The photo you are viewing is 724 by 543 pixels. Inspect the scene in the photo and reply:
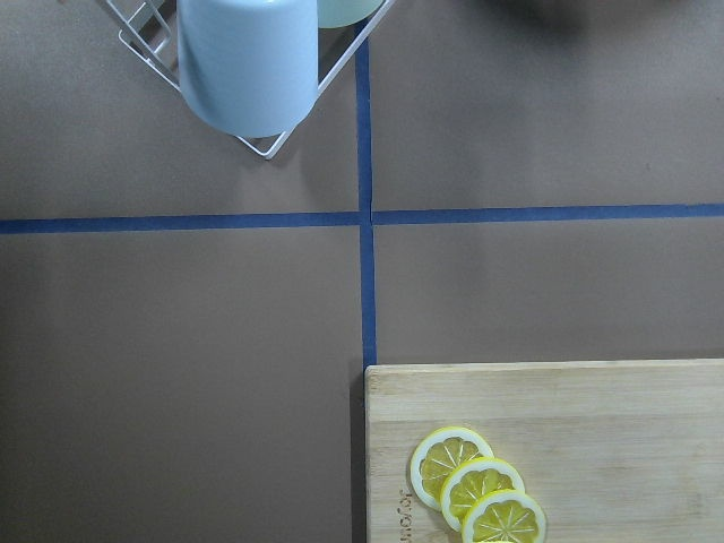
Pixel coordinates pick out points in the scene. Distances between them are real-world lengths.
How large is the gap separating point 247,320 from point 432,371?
13.6 cm

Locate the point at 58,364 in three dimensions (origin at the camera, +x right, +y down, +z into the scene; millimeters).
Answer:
(-216, 64, 373)

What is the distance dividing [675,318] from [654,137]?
0.133 m

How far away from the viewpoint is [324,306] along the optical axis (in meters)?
0.377

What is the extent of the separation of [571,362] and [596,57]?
0.221m

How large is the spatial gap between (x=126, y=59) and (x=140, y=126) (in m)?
0.048

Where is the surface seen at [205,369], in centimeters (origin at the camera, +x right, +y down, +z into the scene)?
(-11.2, 6.8, 37.6)

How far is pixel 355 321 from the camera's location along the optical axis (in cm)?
37.8

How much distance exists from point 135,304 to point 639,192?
14.63 inches

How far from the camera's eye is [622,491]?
368 millimetres

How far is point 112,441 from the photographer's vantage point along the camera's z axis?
0.374 metres

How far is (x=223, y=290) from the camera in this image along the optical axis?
0.375 metres

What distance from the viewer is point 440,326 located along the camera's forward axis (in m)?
0.379

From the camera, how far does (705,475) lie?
1.211 feet

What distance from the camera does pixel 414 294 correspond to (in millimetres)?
378

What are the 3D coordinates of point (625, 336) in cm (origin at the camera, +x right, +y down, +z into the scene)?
(19.1, 4.5, 38.2)

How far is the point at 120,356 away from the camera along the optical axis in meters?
0.374

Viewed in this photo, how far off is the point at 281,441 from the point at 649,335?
27.8cm
